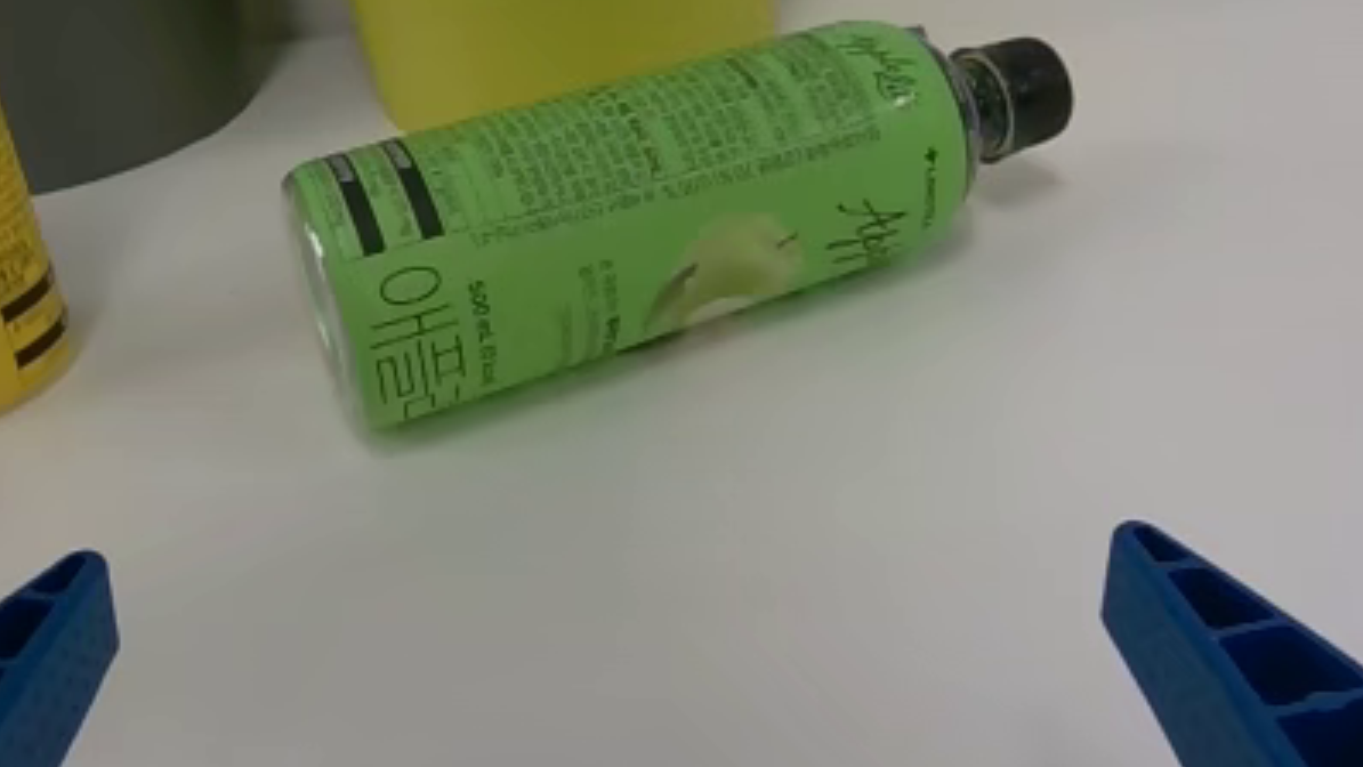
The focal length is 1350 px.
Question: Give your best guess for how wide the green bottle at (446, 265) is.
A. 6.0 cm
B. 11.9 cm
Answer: A.

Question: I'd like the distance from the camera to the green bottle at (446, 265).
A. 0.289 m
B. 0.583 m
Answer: A.

